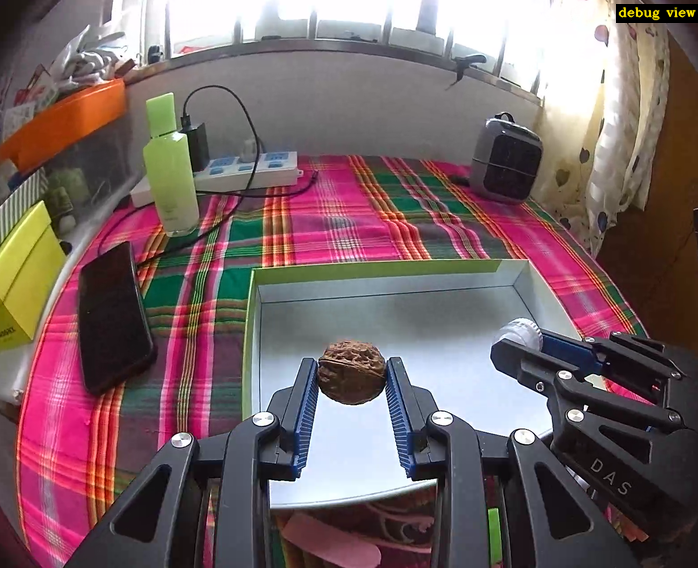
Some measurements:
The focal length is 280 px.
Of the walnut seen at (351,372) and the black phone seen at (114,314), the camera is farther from the black phone.
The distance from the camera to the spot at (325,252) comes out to 25.1 cm.
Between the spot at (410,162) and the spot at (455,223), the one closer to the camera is the spot at (455,223).
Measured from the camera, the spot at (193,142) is 28.9 cm away.
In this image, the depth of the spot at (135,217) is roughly 28.7 cm.
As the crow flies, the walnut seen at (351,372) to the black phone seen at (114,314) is 20.5 cm.
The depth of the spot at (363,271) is 19.6 cm.
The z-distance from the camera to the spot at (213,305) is 19.5 cm.
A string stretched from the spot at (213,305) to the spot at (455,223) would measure 28.1 cm.
